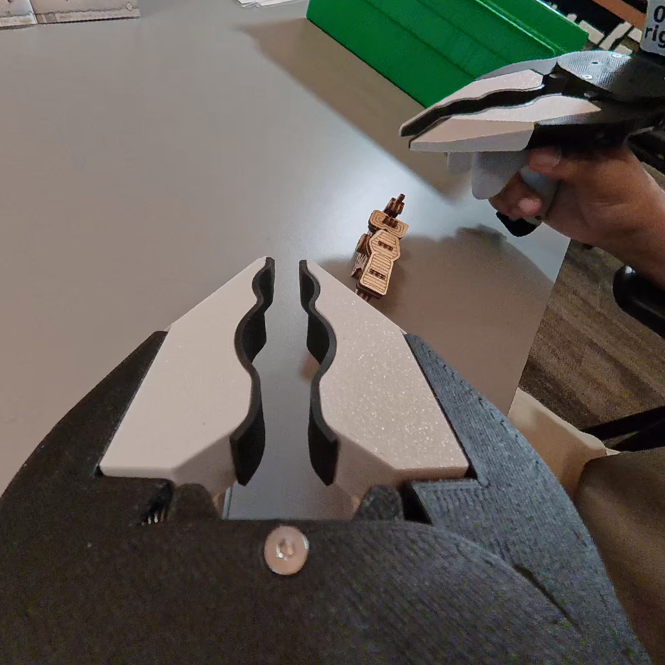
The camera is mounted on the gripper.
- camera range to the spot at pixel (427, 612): 5.0 cm
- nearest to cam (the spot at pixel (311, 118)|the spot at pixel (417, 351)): the spot at pixel (417, 351)
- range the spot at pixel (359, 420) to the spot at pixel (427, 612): 3.2 cm
